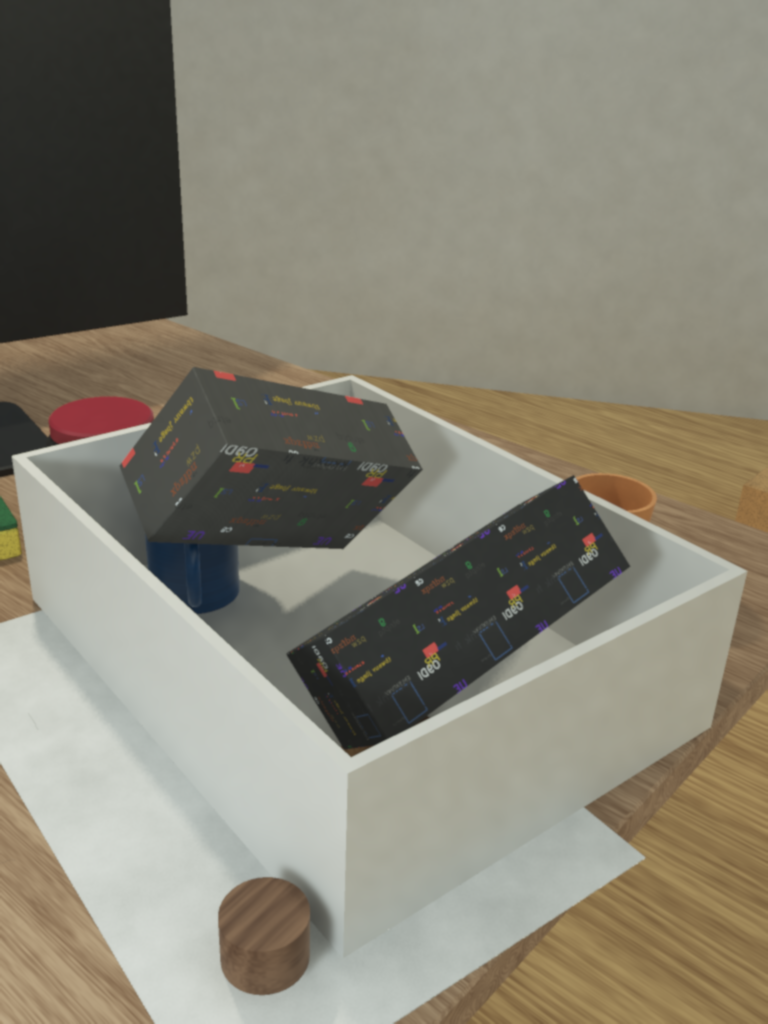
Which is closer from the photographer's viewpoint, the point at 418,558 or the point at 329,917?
the point at 329,917

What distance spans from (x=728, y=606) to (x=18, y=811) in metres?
0.44

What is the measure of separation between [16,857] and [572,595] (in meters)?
0.34

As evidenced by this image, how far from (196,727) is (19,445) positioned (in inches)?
20.65

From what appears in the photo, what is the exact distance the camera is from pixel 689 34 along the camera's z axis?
269.3 cm

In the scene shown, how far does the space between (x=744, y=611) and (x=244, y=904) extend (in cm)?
47.8

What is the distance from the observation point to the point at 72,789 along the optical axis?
60.5cm

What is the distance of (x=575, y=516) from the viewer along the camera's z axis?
616 mm

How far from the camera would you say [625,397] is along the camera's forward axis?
10.413 feet

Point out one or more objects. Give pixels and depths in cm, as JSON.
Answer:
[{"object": "box", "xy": [265, 464], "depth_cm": 64.3}]

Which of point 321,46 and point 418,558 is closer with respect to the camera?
point 418,558

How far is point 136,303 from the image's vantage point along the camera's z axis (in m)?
1.05

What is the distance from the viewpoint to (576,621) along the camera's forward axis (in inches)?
29.18

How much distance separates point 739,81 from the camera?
2717mm

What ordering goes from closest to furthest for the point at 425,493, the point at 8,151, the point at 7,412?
the point at 425,493
the point at 8,151
the point at 7,412

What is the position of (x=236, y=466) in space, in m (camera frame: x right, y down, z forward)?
(-0.091, -0.028, 0.631)

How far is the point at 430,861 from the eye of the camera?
524 mm

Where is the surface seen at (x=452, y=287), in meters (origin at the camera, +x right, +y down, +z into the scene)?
(0.209, -0.685, 3.135)
